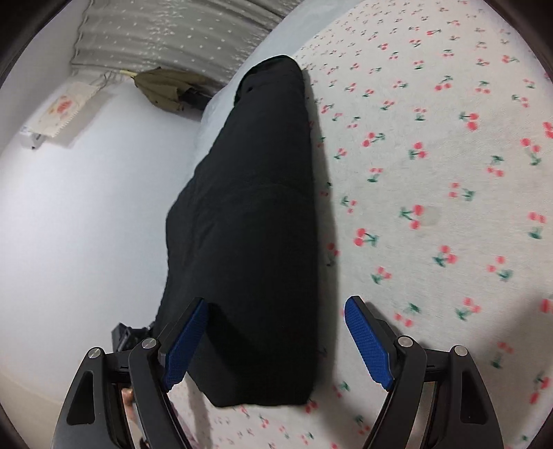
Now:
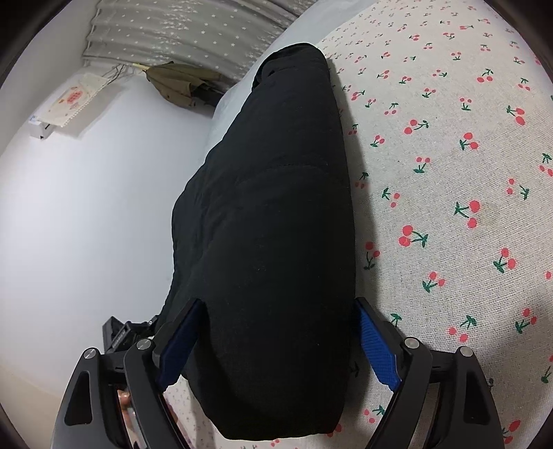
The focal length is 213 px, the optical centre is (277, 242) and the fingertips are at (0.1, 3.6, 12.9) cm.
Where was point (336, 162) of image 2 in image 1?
[301, 179]
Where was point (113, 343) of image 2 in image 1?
[119, 346]
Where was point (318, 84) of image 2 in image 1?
[289, 102]
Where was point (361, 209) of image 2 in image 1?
[324, 215]
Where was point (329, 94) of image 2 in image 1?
[300, 110]
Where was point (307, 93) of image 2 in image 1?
[276, 112]
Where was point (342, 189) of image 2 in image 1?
[306, 202]
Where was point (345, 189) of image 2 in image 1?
[309, 202]
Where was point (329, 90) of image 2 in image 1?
[301, 105]
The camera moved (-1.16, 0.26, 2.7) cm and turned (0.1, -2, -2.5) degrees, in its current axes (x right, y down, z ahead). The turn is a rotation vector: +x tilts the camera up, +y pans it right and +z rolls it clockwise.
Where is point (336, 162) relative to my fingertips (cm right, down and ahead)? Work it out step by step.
In image 1: (301, 179)
Lens distortion: too large to triangulate
Depth ≈ 12.0 cm
Right of the camera ≈ 3.6 cm
Down from the camera ≈ -4.9 cm
From the fingertips = (right, down, depth) - fingertips = (3.6, -4.9, 12.0) - (0.1, 3.6, 12.9) = (3.5, -8.5, -0.9) cm
If I closed now, would that point be between the fingertips? no
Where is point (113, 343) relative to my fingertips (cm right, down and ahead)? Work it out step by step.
In image 1: (119, 346)
Lens distortion: too large to triangulate
Depth ≈ 20.7 cm
Right of the camera ≈ -23.1 cm
Down from the camera ≈ 14.1 cm
From the fingertips = (right, down, depth) - fingertips = (-23.1, 14.1, 20.7) - (0.1, 3.6, 12.9) = (-23.2, 10.5, 7.8) cm
If I closed now, would that point be between the fingertips? no
